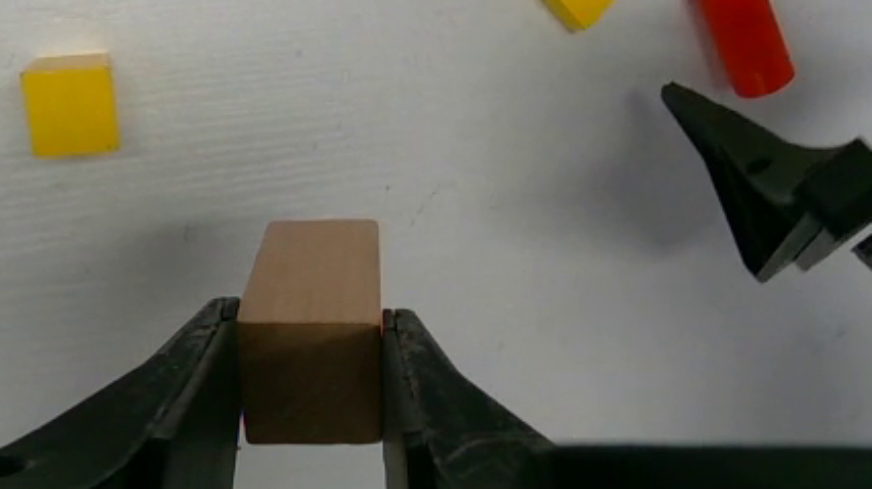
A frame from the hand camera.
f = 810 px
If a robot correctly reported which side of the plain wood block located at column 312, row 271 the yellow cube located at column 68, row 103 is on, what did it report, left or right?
Left

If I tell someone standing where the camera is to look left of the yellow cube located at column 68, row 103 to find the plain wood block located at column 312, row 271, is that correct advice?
No

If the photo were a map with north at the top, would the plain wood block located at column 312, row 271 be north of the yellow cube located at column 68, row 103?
No

